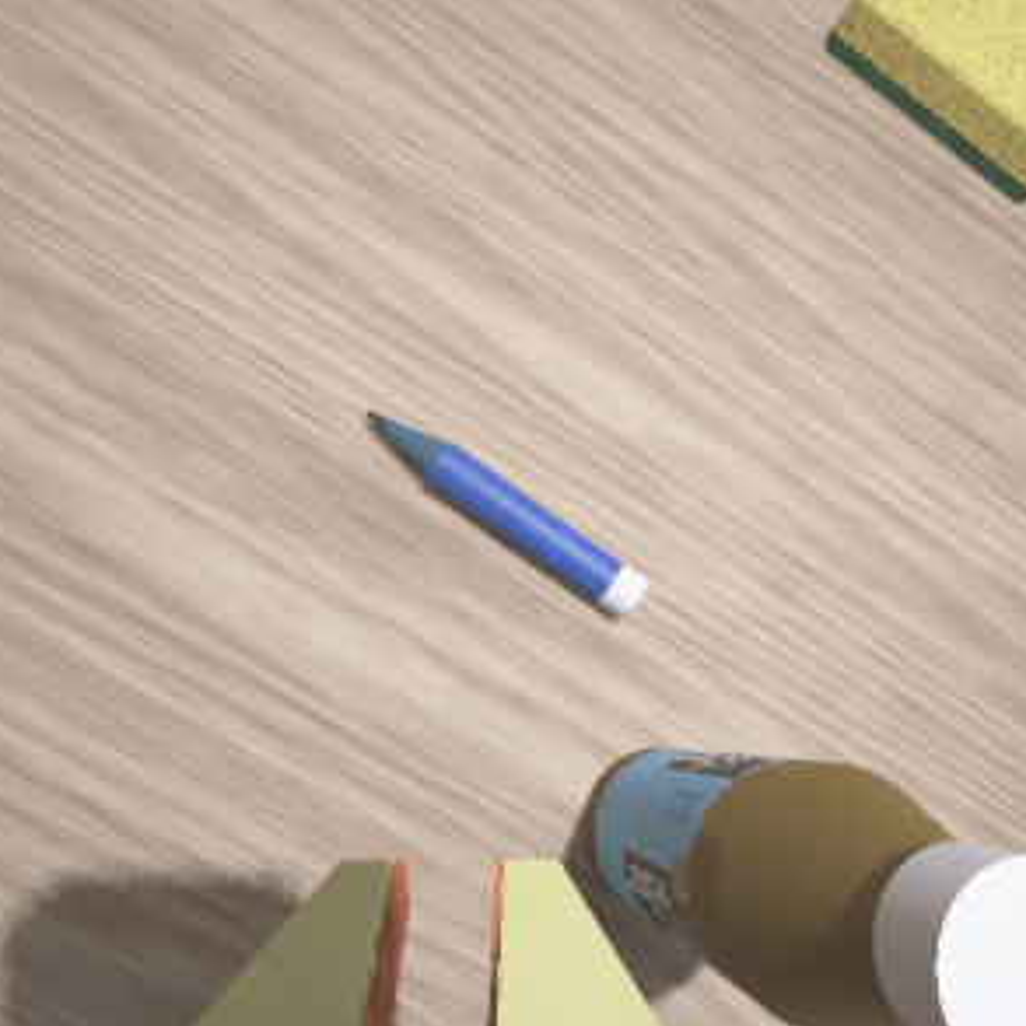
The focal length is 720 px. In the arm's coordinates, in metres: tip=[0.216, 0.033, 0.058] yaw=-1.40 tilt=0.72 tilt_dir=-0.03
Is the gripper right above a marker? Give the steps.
Marker: pixel (520, 520)
Going straight down, the gripper lands at: (422, 789)
Offset right in the image ~ 0.029 m
Offset up in the image ~ 0.085 m
Image right, in the arm's axes = (cos(yaw), sin(yaw)) = (cos(-1.40), sin(-1.40)) = (0.170, -0.985)
Image up, in the arm's axes = (-sin(yaw), cos(yaw)) = (0.985, 0.170)
Move = offset right * image right + offset up * image up = 0.029 * (0.170, -0.985) + 0.085 * (0.985, 0.170) = (0.089, -0.014) m
Goal = tip + move = (0.216, 0.033) + (0.089, -0.014) = (0.305, 0.019) m
Distance to move = sqrt(0.089**2 + (-0.014)**2) = 0.090 m
Lined up (within 0.02 m)? 0.090 >= 0.02, so no
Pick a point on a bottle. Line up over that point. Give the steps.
Bottle: pixel (866, 912)
Going straight down, the gripper lands at: (422, 789)
Offset right in the image ~ 0.065 m
Offset up in the image ~ -0.008 m
Image right, in the arm's axes = (cos(yaw), sin(yaw)) = (cos(-1.40), sin(-1.40)) = (0.170, -0.985)
Image up, in the arm's axes = (-sin(yaw), cos(yaw)) = (0.985, 0.170)
Move = offset right * image right + offset up * image up = 0.065 * (0.170, -0.985) + (-0.008) * (0.985, 0.170) = (0.003, -0.065) m
Goal = tip + move = (0.216, 0.033) + (0.003, -0.065) = (0.219, -0.032) m
Distance to move = sqrt(0.003**2 + (-0.065)**2) = 0.065 m
Lined up already (within 0.02 m)? 0.065 >= 0.02, so no
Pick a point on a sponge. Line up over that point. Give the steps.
Sponge: pixel (982, 57)
Going straight down, the gripper lands at: (422, 789)
Offset right in the image ~ 0.212 m
Offset up in the image ~ 0.280 m
Image right, in the arm's axes = (cos(yaw), sin(yaw)) = (cos(-1.40), sin(-1.40)) = (0.170, -0.985)
Image up, in the arm's axes = (-sin(yaw), cos(yaw)) = (0.985, 0.170)
Move = offset right * image right + offset up * image up = 0.212 * (0.170, -0.985) + 0.280 * (0.985, 0.170) = (0.312, -0.161) m
Goal = tip + move = (0.216, 0.033) + (0.312, -0.161) = (0.528, -0.128) m
Distance to move = sqrt(0.312**2 + (-0.161)**2) = 0.351 m
Lined up already (within 0.02 m)? 0.351 >= 0.02, so no
